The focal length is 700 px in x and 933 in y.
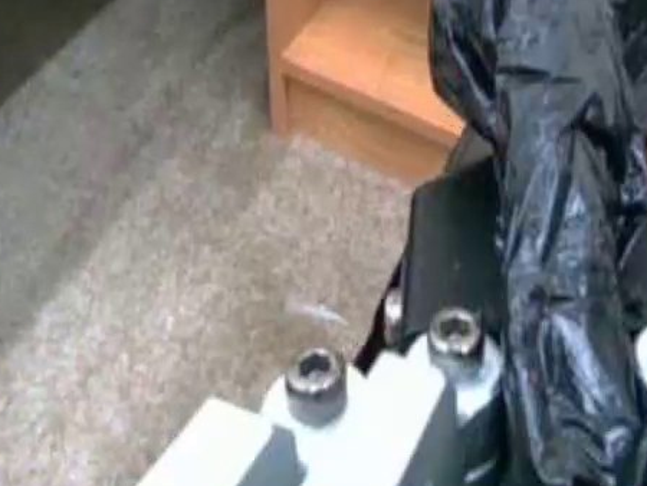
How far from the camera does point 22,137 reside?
67.7 centimetres

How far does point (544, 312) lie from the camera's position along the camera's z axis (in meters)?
0.09

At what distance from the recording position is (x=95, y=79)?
2.356ft

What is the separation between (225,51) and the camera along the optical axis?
0.74 m

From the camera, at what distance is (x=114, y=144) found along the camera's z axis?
67.1 cm

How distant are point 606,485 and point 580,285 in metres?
0.02

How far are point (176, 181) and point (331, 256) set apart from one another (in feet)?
0.49

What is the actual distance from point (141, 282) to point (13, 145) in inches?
6.92

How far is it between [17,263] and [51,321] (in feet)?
0.18

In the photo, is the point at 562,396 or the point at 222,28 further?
the point at 222,28

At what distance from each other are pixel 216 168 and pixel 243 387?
17.8 centimetres

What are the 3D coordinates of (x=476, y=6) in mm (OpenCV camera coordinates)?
(26, -30, 114)

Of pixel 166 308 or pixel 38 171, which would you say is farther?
pixel 38 171

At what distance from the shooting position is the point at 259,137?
0.68m

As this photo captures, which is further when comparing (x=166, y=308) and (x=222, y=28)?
(x=222, y=28)

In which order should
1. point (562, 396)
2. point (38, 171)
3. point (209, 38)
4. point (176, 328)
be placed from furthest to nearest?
point (209, 38)
point (38, 171)
point (176, 328)
point (562, 396)

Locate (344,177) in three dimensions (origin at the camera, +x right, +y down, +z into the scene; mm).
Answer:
(21, -45, 645)

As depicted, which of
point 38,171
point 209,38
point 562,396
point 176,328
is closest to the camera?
point 562,396

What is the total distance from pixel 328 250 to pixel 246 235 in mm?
69

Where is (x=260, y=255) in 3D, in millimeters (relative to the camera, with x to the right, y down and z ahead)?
(-48, 6, 598)

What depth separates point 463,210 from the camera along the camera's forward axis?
0.12 metres

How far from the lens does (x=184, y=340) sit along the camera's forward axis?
0.56 m

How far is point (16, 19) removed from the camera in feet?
2.53
